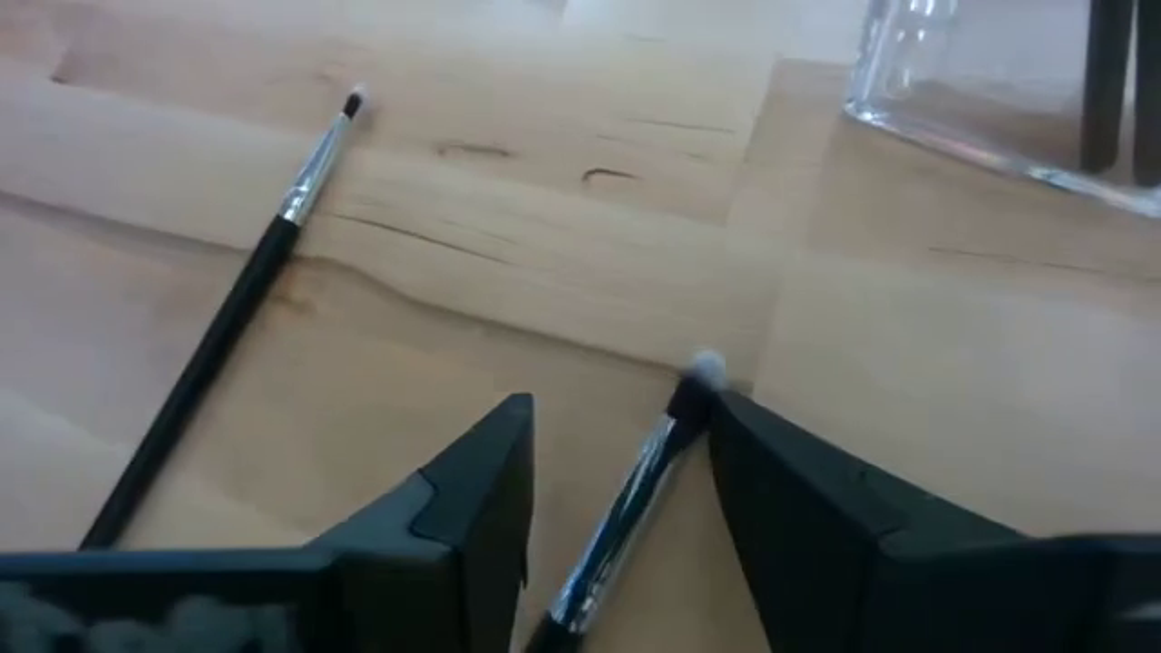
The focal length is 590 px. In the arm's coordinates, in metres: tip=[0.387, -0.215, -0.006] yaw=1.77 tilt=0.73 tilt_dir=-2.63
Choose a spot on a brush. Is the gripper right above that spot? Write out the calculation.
Brush: at (634, 499)
Going straight down, the gripper lands at: (638, 426)
Gap right in the picture ≈ -0.002 m
Gap up in the picture ≈ -0.014 m
Picture right, in the arm's axes = (cos(yaw), sin(yaw)) = (cos(1.77), sin(1.77)) = (-0.198, 0.980)
Picture up, in the arm's axes = (-sin(yaw), cos(yaw)) = (-0.980, -0.198)
Move = gap right × picture right + gap up × picture up = -0.002 × (-0.198, 0.980) + (-0.014) × (-0.980, -0.198) = (0.014, 0.001) m
Target = tip + move = (0.387, -0.215) + (0.014, 0.001) = (0.401, -0.214) m
Length of the move = √(0.014² + 0.001²) = 0.014 m
Lined up (within 0.02 m)? 0.014 < 0.02, so yes
